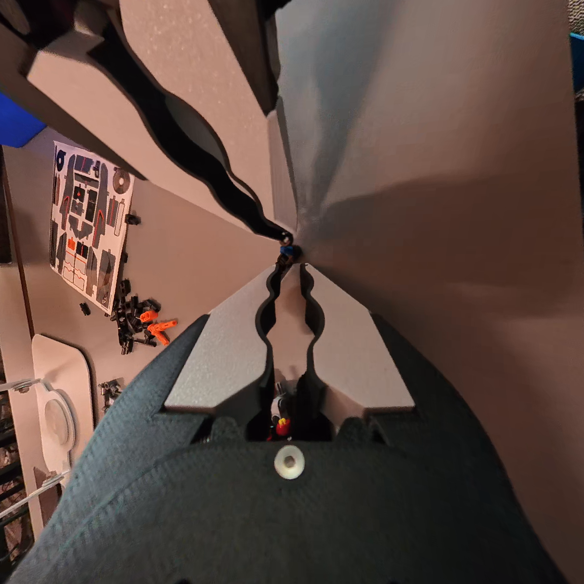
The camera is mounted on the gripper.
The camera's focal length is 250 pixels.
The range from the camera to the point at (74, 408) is 32.2 cm.
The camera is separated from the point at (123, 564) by 3.8 cm.
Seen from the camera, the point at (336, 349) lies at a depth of 7.9 cm.
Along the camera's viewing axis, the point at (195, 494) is 4.5 cm out.
